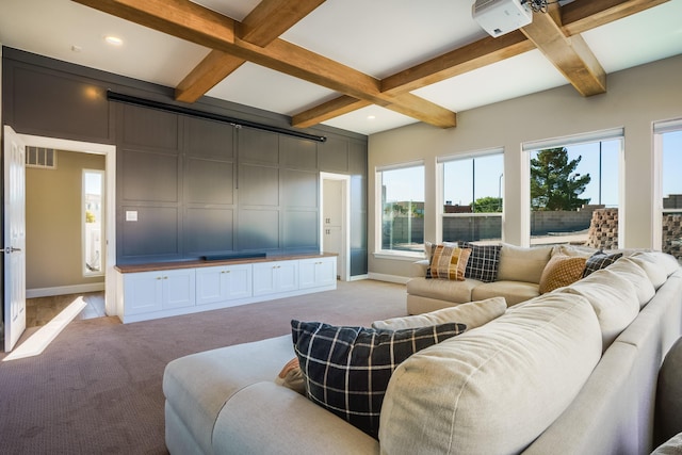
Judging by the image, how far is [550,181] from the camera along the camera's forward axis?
15.6 ft

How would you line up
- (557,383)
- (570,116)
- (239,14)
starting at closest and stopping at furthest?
1. (557,383)
2. (239,14)
3. (570,116)

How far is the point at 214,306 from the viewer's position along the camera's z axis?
15.0ft

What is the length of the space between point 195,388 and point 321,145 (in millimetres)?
5470

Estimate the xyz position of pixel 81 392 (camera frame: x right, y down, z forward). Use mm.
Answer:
(-1743, 1109, 2344)

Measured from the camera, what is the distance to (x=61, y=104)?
3.88m

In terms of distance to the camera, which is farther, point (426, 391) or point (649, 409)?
point (649, 409)

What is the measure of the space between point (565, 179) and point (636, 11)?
243cm

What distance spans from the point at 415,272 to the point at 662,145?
10.1 ft

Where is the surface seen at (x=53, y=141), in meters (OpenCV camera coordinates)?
(-3.16, -0.95, 3.84)

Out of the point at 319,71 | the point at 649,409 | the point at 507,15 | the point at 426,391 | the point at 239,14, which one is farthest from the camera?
the point at 319,71

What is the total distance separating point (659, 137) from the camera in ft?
12.7

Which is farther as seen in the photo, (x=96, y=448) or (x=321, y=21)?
(x=321, y=21)

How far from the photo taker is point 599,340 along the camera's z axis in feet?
3.29

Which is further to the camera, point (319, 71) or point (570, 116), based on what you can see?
point (570, 116)

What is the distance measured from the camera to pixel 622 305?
1247 millimetres

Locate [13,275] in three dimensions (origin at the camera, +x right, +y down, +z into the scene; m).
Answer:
(-3.03, 0.44, 3.22)

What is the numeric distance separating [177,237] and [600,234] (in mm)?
5464

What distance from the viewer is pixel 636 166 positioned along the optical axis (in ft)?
13.0

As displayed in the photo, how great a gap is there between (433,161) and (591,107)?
2265 millimetres

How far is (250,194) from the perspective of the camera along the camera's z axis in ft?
17.8

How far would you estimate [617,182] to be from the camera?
13.8ft

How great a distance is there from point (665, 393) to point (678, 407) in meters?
0.05
